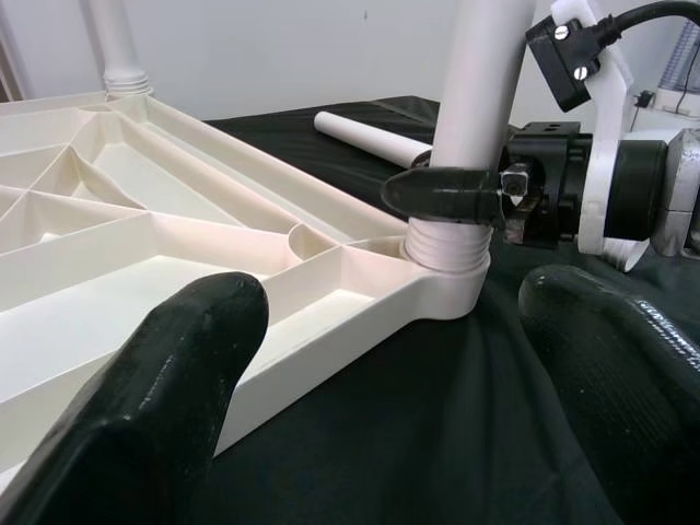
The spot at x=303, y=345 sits 17.6 centimeters from the camera.
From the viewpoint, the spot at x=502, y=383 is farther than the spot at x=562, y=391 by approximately 11.7 centimeters.
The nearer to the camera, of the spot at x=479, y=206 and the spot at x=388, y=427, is the spot at x=388, y=427.
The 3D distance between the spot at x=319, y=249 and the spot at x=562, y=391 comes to 18.2 centimeters.
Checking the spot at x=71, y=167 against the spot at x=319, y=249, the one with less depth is the spot at x=319, y=249.
